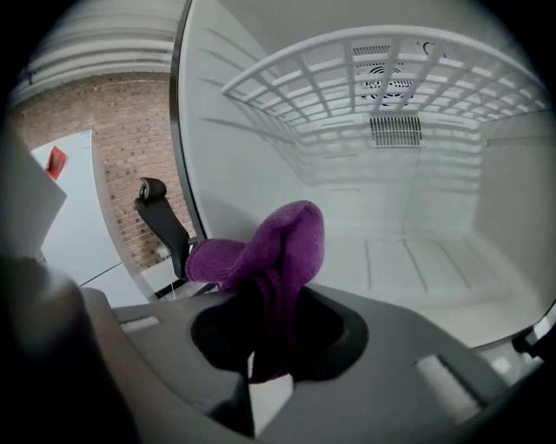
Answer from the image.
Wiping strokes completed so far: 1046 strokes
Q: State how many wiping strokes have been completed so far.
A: 1046 strokes
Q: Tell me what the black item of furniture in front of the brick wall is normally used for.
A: Sitting on
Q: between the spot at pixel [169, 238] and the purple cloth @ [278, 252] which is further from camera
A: the spot at pixel [169, 238]
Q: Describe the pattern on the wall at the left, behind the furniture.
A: It has rows of reddish-brown bricks with visible joints between them.
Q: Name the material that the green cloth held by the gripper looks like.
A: The cloth is purple, not green; it looks like fuzzy fabric.
